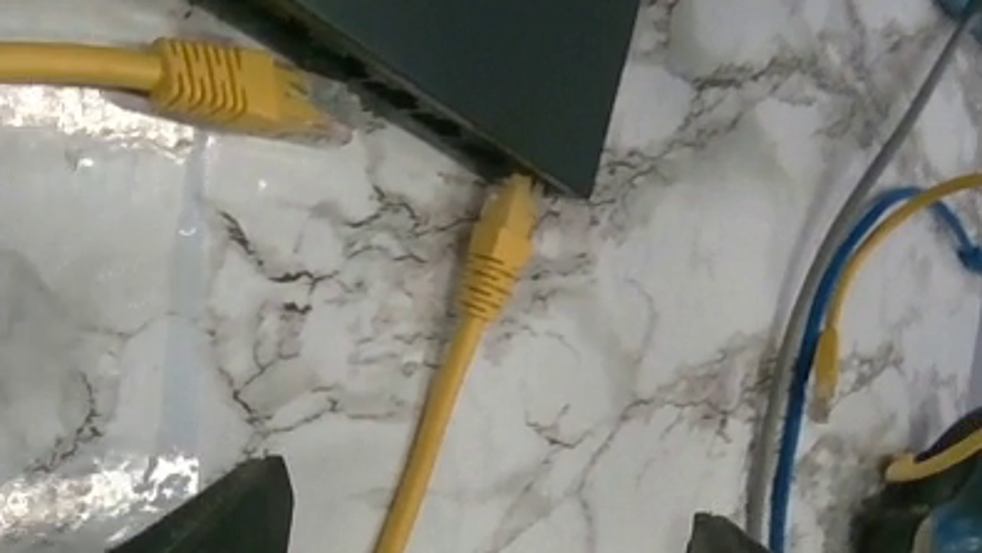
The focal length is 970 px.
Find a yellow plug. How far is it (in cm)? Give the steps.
Location: (236, 88)
Edges: (238, 128), (252, 50)
Apparent size = sqrt((252 - 238)**2 + (128 - 50)**2) = 79 px
Actual size ~ 1.4 cm
Distance = focal length * actual size / apparent size = 970 * 1.4 / 79 = 17.2 cm
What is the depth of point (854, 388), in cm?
47.5
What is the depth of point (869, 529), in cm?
50.9
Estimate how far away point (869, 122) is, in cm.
43.3
